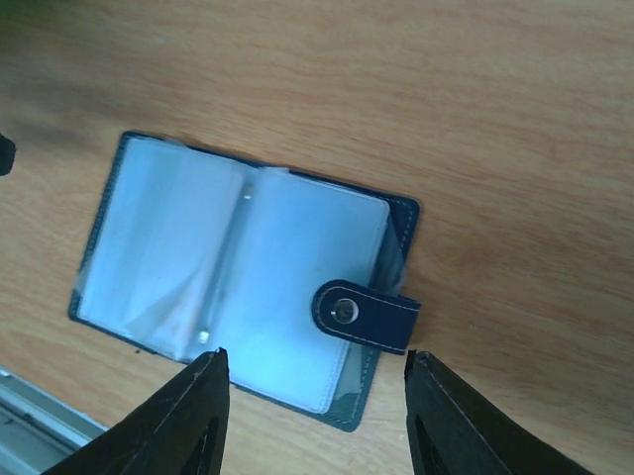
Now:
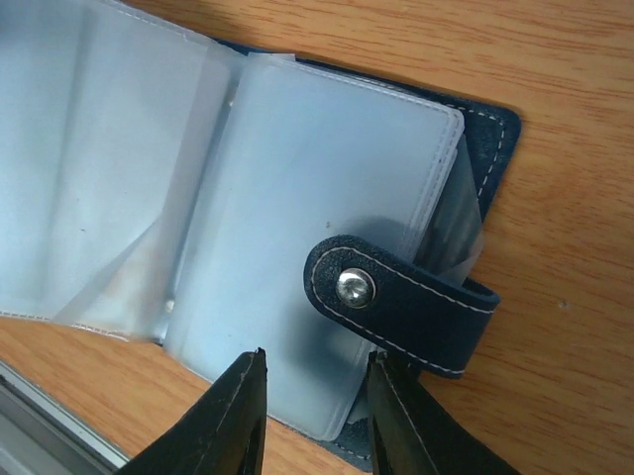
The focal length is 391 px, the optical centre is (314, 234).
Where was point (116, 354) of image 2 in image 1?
[162, 381]
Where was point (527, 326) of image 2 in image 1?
[453, 340]
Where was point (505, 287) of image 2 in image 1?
[440, 317]
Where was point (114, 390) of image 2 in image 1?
hidden
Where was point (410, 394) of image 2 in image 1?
on the gripper
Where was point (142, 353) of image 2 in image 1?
hidden
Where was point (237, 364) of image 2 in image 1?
on the gripper
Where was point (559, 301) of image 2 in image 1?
[469, 324]
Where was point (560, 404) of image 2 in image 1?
[474, 386]
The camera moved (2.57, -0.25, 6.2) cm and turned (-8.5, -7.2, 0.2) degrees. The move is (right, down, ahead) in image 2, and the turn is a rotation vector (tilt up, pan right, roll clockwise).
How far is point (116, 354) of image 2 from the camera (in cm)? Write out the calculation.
Same point in image 1: (162, 381)
Lens distortion: small
With the camera's turn undone = (162, 381) rotated by (8.5, 7.2, -0.2) degrees = (222, 314)
Parallax in x = 222 - 116 = 106 px
Pixels from centre = 222 - 314 = -92 px
Depth = (focal length * move right - pixels from centre * move ahead) / parallax = (391 * 2.57 - (-92) * 6.2) / 106 = (1004.87 - (-570.4)) / 106 = 1575.27 / 106 = 14.9 cm
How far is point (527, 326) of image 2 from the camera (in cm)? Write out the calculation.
Same point in image 1: (453, 340)
Lens distortion: small
With the camera's turn undone = (453, 340) rotated by (8.5, 7.2, -0.2) degrees = (506, 283)
Parallax in y = 283 - 326 = -43 px
Pixels from centre = 283 - 234 = 49 px
Depth = (focal length * move down - pixels from centre * move ahead) / parallax = (391 * (-0.25) - 49 * 6.2) / (-43) = (-97.75 - 303.8) / (-43) = -401.55 / (-43) = 9.3 cm
